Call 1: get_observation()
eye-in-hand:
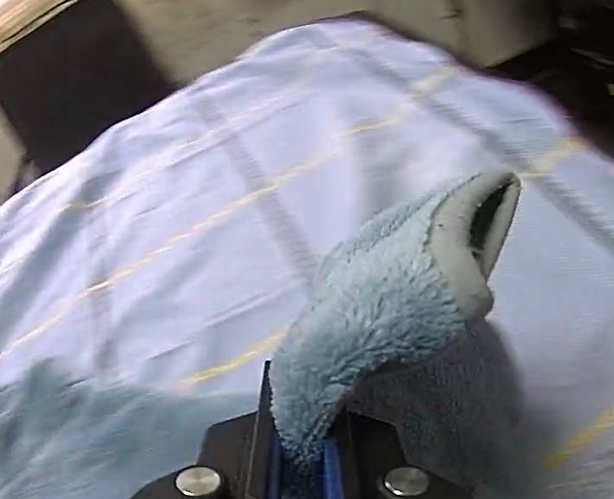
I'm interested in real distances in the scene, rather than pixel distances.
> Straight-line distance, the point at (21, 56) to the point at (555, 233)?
134.8 centimetres
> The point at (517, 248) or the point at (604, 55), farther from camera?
the point at (604, 55)
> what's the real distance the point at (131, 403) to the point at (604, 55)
130.9 centimetres
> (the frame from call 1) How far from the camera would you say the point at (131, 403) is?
30.0 centimetres
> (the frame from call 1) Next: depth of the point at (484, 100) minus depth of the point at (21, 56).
-77.8 centimetres
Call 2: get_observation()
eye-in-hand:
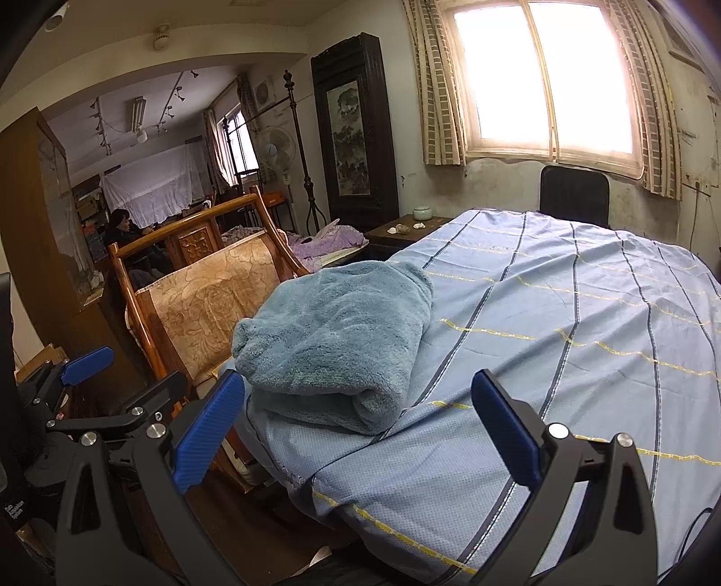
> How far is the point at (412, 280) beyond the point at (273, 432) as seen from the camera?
12.8 centimetres
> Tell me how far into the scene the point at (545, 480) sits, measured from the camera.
4.6 centimetres
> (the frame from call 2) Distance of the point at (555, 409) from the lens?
21.1 centimetres
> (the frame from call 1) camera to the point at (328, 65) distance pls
55.7 centimetres
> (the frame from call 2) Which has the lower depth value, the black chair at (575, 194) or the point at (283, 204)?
the black chair at (575, 194)
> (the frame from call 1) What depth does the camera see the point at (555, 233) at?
29.2 centimetres
